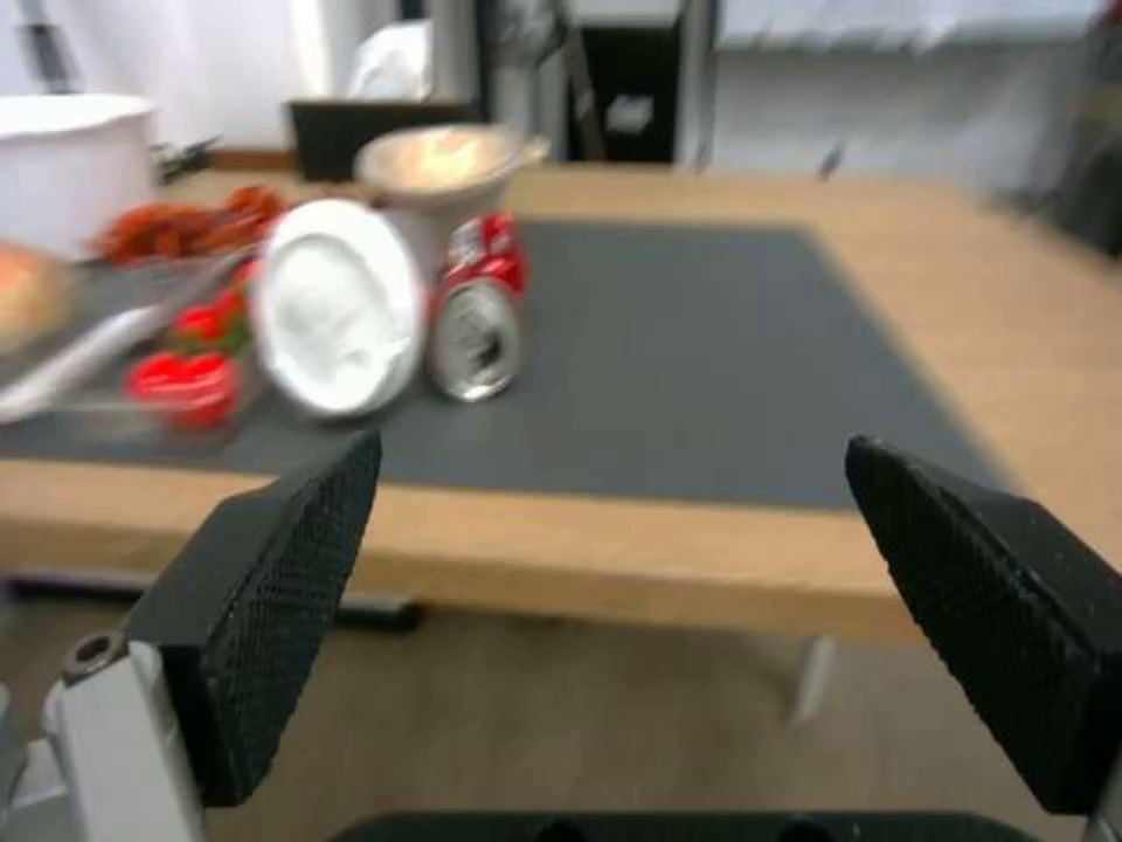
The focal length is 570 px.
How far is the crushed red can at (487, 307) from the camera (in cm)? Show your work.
Actual size ≈ 4.9 cm
Opposite edges: (432, 303), (519, 310)
Size in pixels = √((519 − 432)² + (310 − 303)²) = 87 px
Depth = focal length × actual size / size in pixels = 570 × 4.9 / 87 = 32.1 cm
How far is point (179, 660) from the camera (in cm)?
6.4
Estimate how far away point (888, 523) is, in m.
0.107
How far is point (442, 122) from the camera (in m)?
0.711
